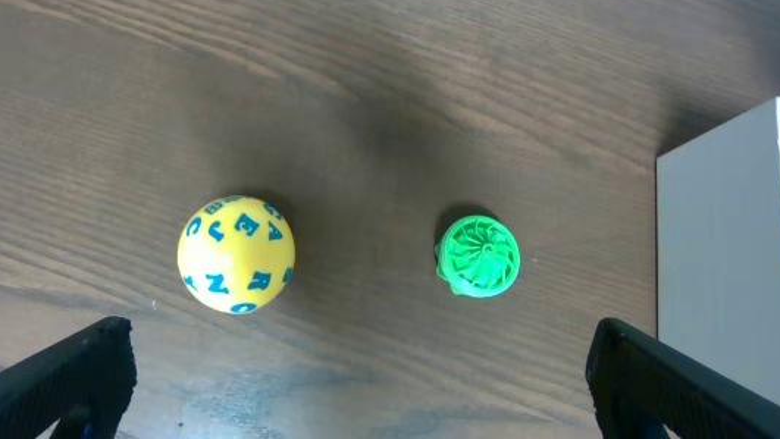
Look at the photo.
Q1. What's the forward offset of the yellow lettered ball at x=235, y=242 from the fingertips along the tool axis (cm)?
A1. About 13.7 centimetres.

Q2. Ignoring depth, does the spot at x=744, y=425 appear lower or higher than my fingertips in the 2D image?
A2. Lower.

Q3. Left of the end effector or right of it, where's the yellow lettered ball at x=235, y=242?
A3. Left.

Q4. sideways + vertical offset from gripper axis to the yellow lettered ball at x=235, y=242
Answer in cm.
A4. Left 6.1 centimetres; down 6.9 centimetres.

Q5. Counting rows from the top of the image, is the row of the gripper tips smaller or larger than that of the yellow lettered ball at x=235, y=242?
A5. Larger.

